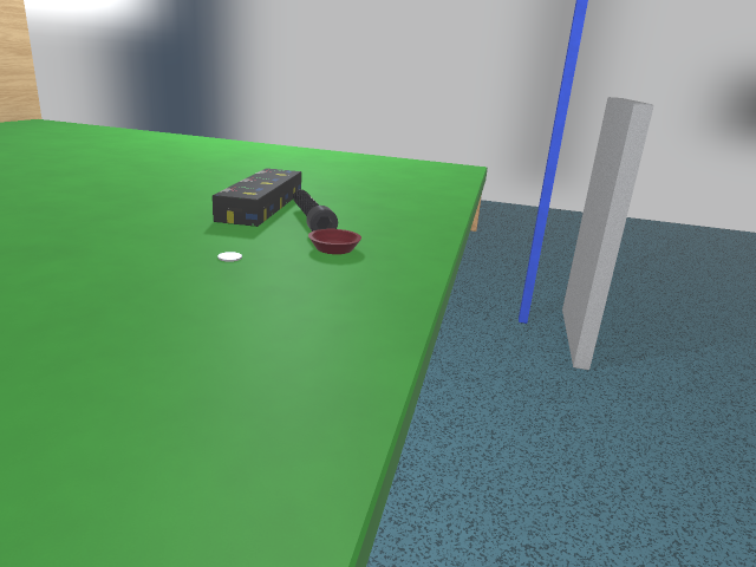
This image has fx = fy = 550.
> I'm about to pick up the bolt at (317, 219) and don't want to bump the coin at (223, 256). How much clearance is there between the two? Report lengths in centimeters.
9.2cm
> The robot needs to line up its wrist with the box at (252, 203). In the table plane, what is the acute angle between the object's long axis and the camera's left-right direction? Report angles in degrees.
82 deg
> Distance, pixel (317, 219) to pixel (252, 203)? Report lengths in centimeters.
8.0cm
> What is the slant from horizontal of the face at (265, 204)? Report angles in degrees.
89 deg
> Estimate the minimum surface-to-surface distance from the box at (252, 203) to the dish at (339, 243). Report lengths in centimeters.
8.0cm
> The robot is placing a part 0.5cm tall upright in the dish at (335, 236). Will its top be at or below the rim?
Yes
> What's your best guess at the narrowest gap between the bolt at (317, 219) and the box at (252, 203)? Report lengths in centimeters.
1.4cm
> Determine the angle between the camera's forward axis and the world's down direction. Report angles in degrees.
68 deg
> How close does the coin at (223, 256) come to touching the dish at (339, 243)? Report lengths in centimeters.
6.9cm
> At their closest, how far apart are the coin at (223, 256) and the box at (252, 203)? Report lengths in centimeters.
9.5cm
